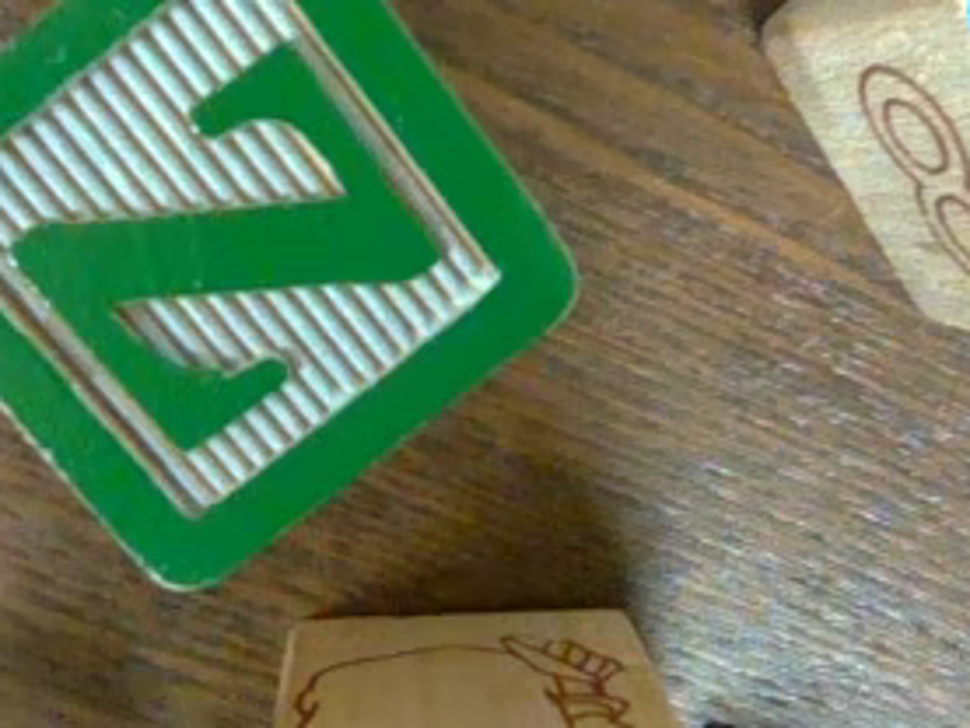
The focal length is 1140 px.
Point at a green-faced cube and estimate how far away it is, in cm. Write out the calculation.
Location: (204, 229)
Edges: (43, 20), (387, 449)
Apparent size = √((387 − 43)² + (449 − 20)²) = 550 px
Physical size ≈ 2.9 cm
Distance = focal length × physical size ÷ apparent size = 1140 × 2.9 ÷ 550 = 6.0 cm
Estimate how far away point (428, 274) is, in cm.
6.4
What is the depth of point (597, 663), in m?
0.092
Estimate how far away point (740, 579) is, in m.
0.104
